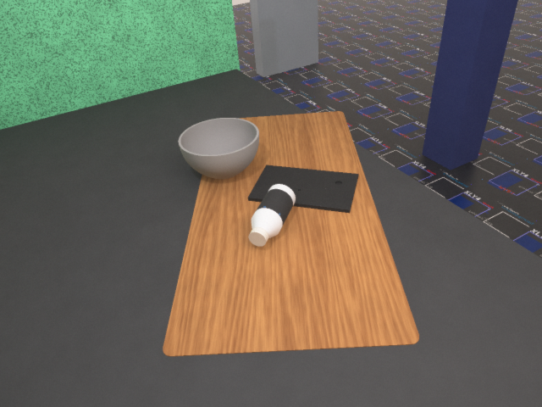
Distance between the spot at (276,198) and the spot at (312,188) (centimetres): 11.7
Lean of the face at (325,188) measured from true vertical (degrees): 90
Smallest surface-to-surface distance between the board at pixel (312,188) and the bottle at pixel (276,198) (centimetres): 0.6
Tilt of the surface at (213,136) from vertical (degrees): 22
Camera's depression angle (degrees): 37
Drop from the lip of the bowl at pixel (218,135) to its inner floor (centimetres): 8.0
